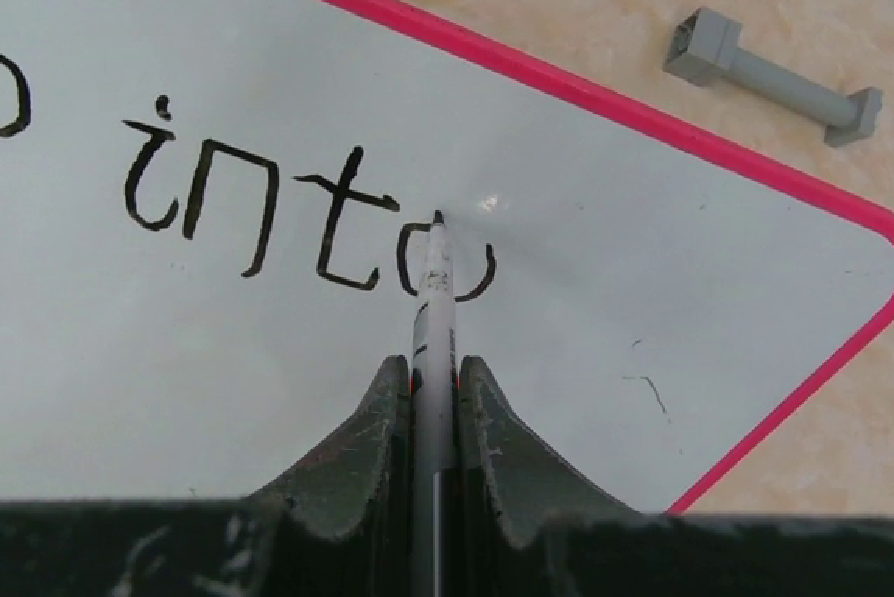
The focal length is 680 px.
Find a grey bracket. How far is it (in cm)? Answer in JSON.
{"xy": [704, 58], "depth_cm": 40.5}
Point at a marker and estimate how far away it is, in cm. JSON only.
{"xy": [433, 374], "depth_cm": 12.2}
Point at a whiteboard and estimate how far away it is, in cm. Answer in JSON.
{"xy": [72, 342], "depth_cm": 23.8}
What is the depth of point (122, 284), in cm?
21.8
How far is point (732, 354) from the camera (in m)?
0.214
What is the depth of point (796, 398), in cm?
22.3
